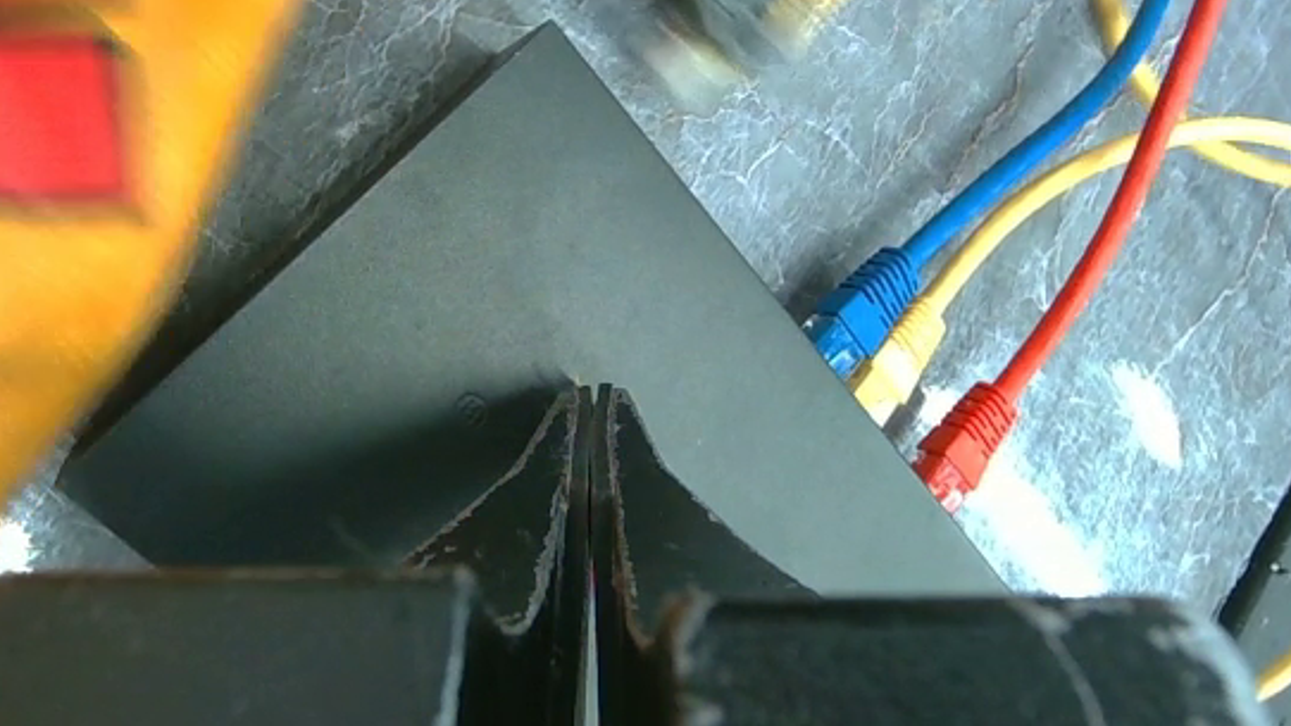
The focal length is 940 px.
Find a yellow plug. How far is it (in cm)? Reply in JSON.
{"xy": [887, 377], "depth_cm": 19.5}
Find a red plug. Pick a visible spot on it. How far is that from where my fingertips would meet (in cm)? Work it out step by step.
Where the fingertips would meet: pixel (591, 413), depth ≈ 14.9 cm
Red plug: pixel (956, 453), depth ≈ 20.3 cm
Ahead = object depth - fingertip depth = 20.3 - 14.9 = 5.4 cm
Right of the fingertips ≈ 7.9 cm
Down from the fingertips ≈ 1.6 cm
Distance = sqrt(ahead^2 + right^2 + down^2) = sqrt(5.4^2 + 7.9^2 + 1.6^2) = 9.7 cm
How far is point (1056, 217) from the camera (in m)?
0.242
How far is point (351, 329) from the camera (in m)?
0.138
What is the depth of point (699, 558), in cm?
8.4
